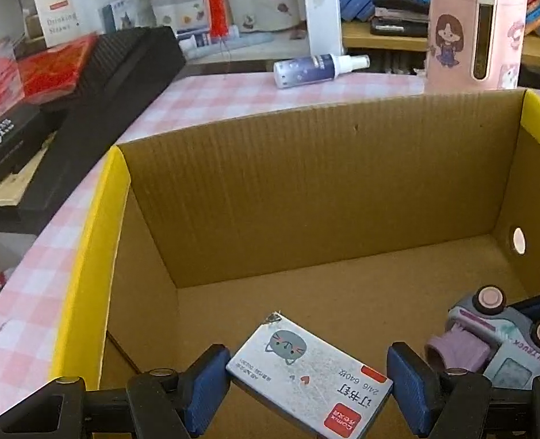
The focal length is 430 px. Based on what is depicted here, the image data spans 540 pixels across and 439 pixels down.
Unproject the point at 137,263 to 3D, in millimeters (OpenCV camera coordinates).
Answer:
(-69, 22, 215)

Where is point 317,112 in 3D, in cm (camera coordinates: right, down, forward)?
(2.4, -5.5, 21.5)

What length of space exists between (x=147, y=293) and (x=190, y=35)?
55.0cm

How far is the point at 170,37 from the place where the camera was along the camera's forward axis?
59.1 cm

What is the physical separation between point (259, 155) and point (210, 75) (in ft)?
1.30

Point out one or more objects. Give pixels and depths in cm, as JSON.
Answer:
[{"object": "staple box", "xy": [310, 381], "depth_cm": 13.3}, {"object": "cardboard box", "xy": [321, 191], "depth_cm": 24.6}]

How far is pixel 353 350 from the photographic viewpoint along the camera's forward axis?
23.8 centimetres

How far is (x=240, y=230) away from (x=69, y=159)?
0.27m

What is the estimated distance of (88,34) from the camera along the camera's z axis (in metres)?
0.61

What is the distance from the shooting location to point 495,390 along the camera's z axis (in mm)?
86

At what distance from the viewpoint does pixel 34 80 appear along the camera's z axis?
535 millimetres

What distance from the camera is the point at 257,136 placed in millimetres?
222

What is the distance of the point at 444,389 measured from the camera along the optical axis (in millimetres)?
95

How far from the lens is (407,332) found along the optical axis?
0.24 meters

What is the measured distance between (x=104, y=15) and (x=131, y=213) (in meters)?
0.61

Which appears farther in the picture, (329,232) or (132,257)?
(329,232)

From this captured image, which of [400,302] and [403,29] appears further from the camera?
[403,29]

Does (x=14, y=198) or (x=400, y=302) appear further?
(x=14, y=198)
